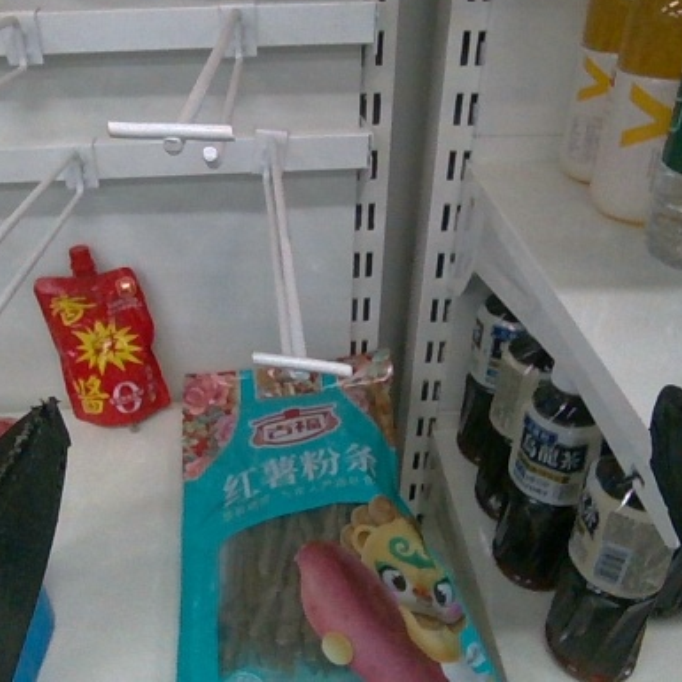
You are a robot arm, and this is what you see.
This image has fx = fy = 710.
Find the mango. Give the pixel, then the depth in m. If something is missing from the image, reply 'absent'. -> absent
